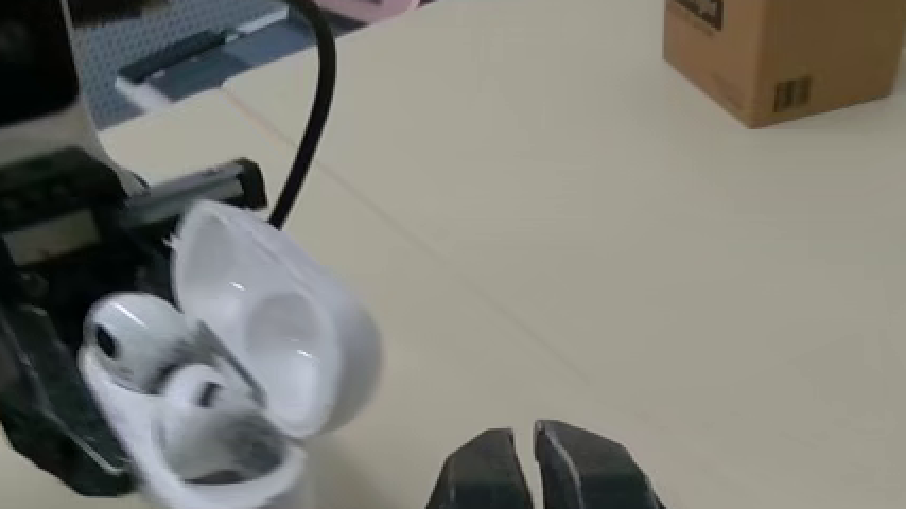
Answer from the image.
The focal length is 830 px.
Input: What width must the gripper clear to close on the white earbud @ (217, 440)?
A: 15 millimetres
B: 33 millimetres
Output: A
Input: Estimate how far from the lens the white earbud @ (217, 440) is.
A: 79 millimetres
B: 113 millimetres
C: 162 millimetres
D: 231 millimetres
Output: B
